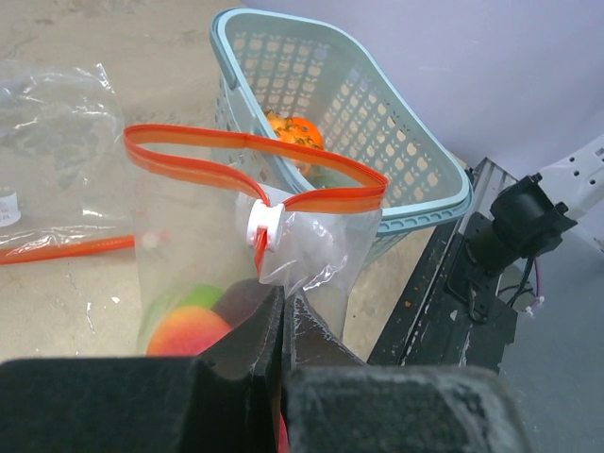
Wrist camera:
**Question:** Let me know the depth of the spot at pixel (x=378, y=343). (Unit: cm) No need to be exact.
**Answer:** Around 41 cm.

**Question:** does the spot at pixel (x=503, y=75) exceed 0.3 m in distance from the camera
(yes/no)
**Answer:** Yes.

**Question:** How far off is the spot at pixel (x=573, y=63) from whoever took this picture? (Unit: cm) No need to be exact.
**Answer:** Around 59 cm.

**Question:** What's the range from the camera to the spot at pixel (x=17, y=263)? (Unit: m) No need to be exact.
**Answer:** Around 0.32 m.

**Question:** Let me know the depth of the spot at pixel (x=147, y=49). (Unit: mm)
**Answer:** Around 570 mm.

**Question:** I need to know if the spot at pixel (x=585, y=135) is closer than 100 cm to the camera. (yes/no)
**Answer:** Yes.

